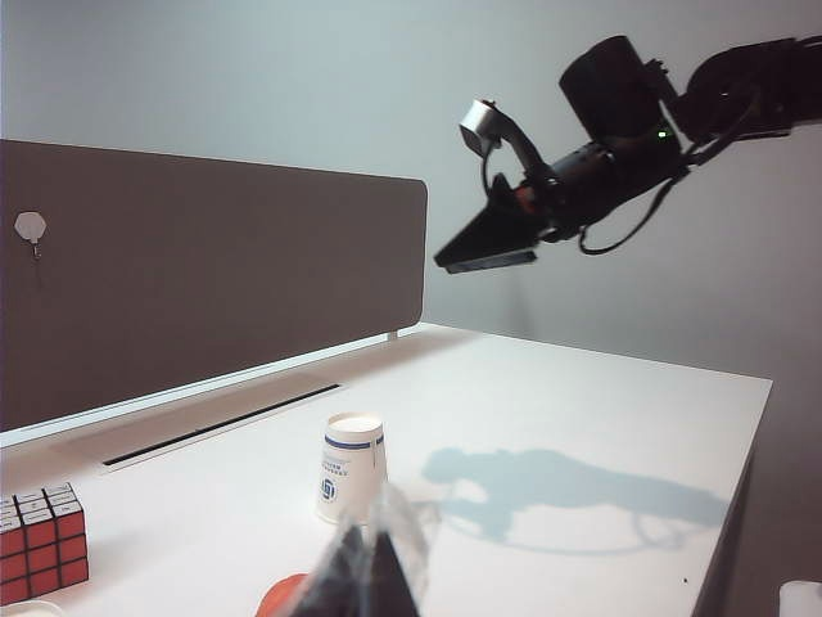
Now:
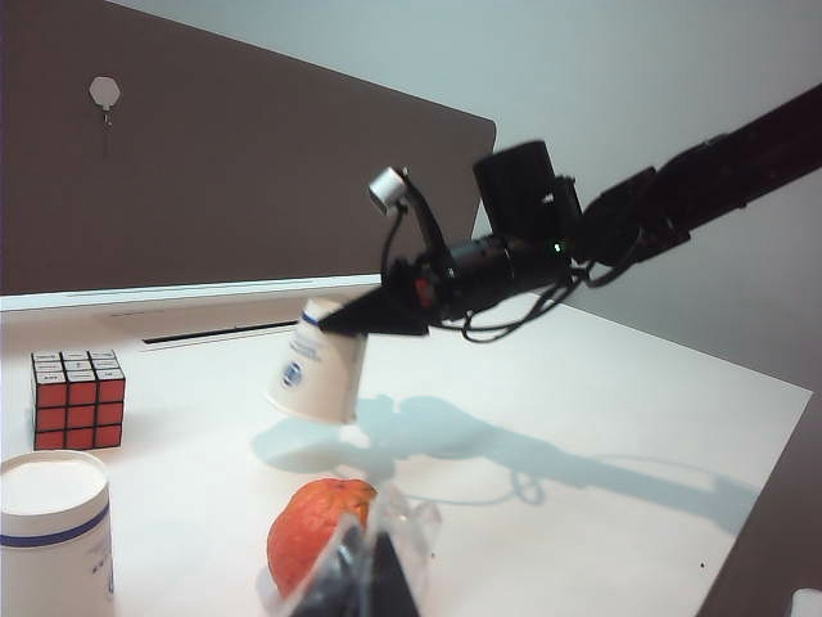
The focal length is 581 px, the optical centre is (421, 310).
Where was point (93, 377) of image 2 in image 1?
[49, 515]
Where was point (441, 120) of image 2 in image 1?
[370, 188]
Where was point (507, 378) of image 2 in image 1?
[477, 426]
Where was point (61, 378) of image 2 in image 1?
[16, 523]
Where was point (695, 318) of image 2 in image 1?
[651, 329]
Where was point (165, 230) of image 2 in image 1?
[112, 347]
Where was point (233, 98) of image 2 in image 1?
[161, 207]
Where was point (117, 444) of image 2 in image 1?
[85, 578]
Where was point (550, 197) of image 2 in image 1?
moved
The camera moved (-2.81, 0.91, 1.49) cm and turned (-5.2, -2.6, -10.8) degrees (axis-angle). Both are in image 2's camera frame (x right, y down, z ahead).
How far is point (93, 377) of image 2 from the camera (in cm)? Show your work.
Match in image 1: (49, 515)
Lens distortion: small
Without the rotation = (49, 515) rotated by (5.2, 2.6, 10.8) degrees = (67, 386)
Parallax in x = 67 - 93 = -26 px
Pixels from centre = 67 - 421 = -354 px
Depth = (focal length × move right - pixels from centre × move ahead) / parallax = (581 × (-2.81) - (-354) × 1.49) / (-26) = (-1632.61 - (-527.46)) / (-26) = -1105.15 / (-26) = 42.5 cm
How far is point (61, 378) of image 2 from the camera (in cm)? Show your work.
Match in image 1: (16, 523)
Lens distortion: small
Without the rotation = (16, 523) rotated by (5.2, 2.6, 10.8) degrees = (36, 388)
Parallax in x = 36 - 61 = -25 px
Pixels from centre = 36 - 421 = -385 px
Depth = (focal length × move right - pixels from centre × move ahead) / parallax = (581 × (-2.81) - (-385) × 1.49) / (-25) = (-1632.61 - (-573.65)) / (-25) = -1058.96 / (-25) = 42.4 cm
